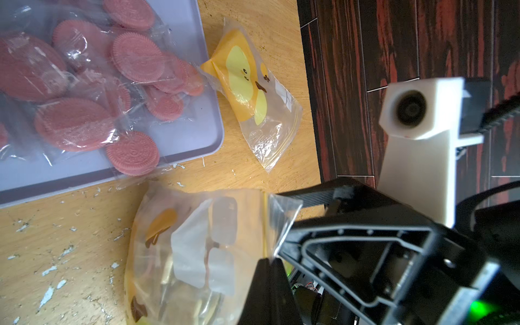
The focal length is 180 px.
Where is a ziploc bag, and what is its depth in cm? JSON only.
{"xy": [266, 107], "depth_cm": 29.1}
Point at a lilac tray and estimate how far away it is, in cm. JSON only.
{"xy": [187, 140], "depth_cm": 25.0}
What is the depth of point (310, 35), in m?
0.543
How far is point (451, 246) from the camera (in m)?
0.099
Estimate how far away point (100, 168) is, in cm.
18.1
